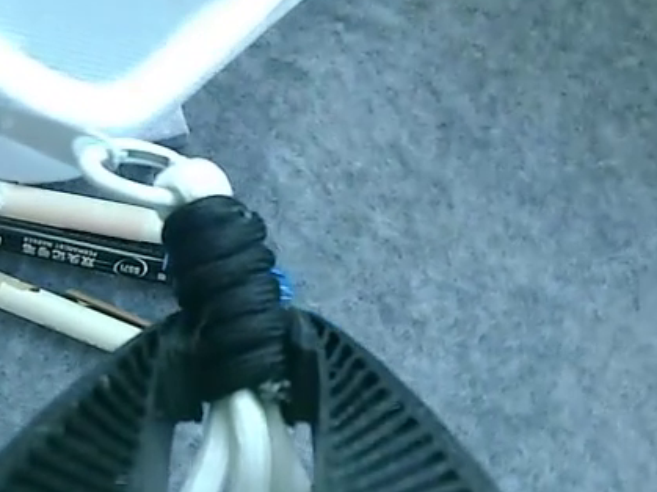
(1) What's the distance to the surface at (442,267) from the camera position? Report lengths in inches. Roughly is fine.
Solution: Looks like 11 in.
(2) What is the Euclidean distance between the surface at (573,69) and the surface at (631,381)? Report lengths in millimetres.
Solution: Around 126 mm.
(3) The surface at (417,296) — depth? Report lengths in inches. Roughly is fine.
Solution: Its depth is about 11 in.
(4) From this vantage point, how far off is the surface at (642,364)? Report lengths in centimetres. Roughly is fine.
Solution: About 29 cm from the camera.
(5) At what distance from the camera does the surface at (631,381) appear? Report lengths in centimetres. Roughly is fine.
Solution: Maybe 28 cm.
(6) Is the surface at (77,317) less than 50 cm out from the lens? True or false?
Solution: True
